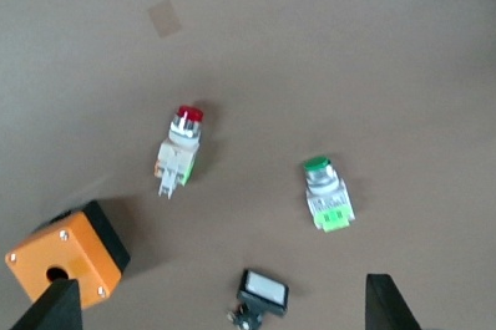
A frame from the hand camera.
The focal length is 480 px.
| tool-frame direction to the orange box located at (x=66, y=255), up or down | down |
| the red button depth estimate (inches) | 17.2 |
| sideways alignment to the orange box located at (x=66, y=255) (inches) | left: 6.3 |
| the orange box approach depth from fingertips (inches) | 10.2 |
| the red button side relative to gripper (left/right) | left |
